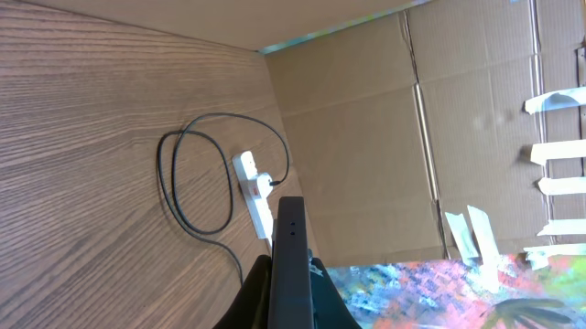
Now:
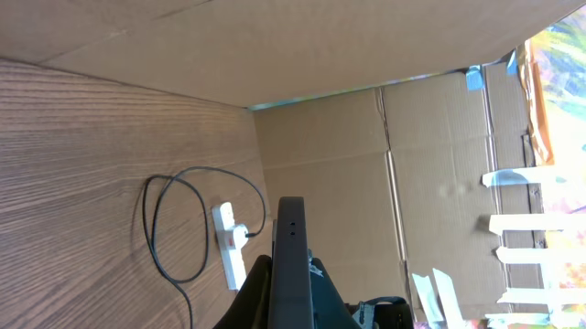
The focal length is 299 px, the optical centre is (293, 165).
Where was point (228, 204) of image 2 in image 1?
[249, 153]
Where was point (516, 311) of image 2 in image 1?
[558, 242]
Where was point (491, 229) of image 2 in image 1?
[533, 160]
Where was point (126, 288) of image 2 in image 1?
[153, 241]
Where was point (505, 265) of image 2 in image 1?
[548, 197]
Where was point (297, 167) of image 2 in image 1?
[317, 111]
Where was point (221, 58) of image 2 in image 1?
out of view
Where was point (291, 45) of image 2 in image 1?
out of view
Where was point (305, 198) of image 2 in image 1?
[328, 144]
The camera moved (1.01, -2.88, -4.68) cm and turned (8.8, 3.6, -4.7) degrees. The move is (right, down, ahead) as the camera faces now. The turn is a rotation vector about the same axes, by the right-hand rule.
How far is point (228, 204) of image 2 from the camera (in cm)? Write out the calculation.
Same point in image 1: (249, 153)
Lens distortion: small
With the camera's turn undone = (249, 153) rotated by (-8.8, -3.6, 4.7) degrees = (229, 195)
Shift in y = 195 - 204 = -9 px, too small to triangulate
Depth by eye: about 72.8 cm
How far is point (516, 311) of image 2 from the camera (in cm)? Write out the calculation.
Same point in image 1: (558, 242)
Lens distortion: small
With the camera's turn undone = (558, 242) rotated by (-8.8, -3.6, 4.7) degrees = (531, 309)
Shift in x = 531 - 516 = 15 px
Pixels from centre = 531 - 293 = 238 px
Depth = (focal length * move right - pixels from centre * move ahead) / shift = (299 * 1.01 - 238 * (-4.68)) / 15 = (301.99 - (-1113.84)) / 15 = 1415.83 / 15 = 94.4 cm
